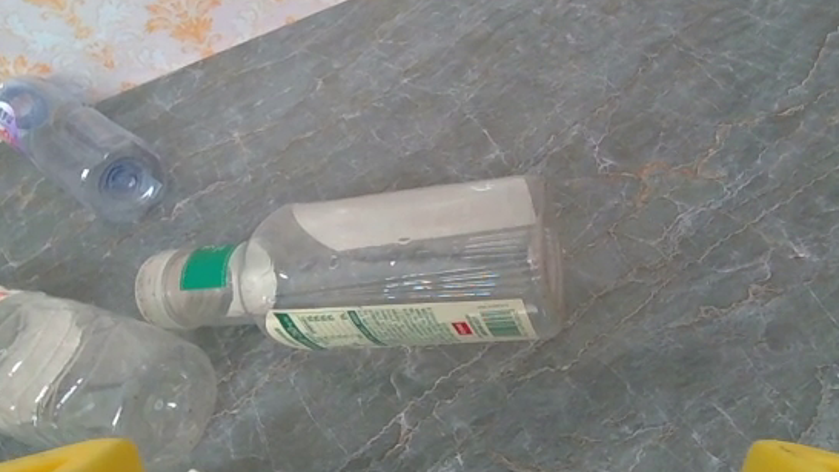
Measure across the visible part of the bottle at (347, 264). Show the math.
Real span ≈ 6.3 cm
Edges: (344, 200), (351, 344)
Apparent span = sqrt((351 - 344)^2 + (344 - 200)^2) = 144 px
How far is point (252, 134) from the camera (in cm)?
40.7
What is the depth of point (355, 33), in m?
0.443
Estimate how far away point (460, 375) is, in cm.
27.4
